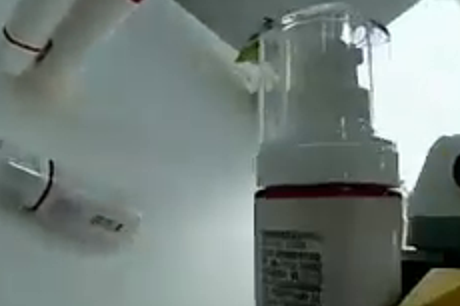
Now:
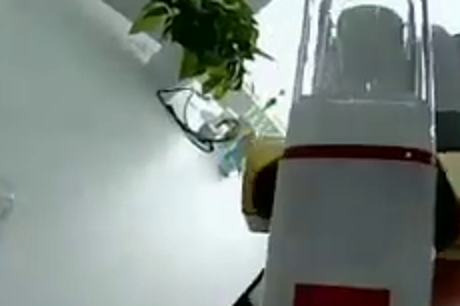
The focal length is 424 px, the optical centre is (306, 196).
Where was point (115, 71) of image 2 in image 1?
[226, 100]
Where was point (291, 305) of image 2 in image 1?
moved
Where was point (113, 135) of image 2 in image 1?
[225, 162]
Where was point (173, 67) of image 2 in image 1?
hidden
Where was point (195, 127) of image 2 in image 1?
hidden
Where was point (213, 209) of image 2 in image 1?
hidden
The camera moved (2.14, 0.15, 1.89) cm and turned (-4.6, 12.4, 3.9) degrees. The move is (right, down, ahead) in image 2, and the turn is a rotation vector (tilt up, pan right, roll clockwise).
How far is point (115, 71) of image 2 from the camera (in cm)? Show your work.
In image 1: (226, 100)
Lens distortion: too large to triangulate
Depth ≈ 80.6 cm
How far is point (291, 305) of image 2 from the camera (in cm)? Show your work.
In image 1: it moved, so can't triangulate
Depth ≈ 8.0 cm
